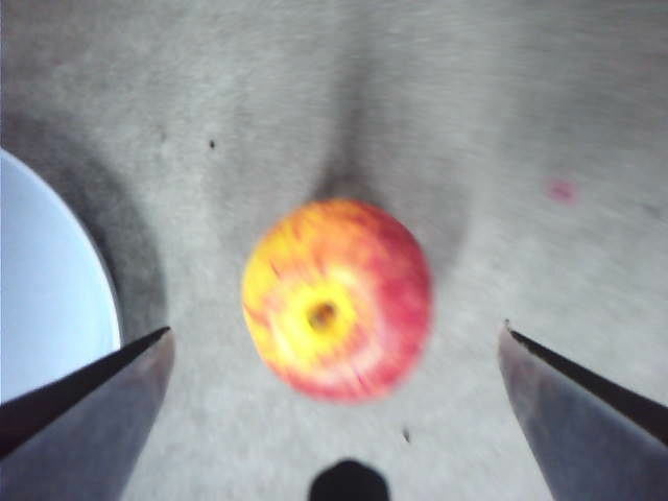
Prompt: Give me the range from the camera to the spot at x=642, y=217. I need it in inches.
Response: I'd estimate 8 inches.

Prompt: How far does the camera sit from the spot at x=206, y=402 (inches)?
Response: 10 inches or so.

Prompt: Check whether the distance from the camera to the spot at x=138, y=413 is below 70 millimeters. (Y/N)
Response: N

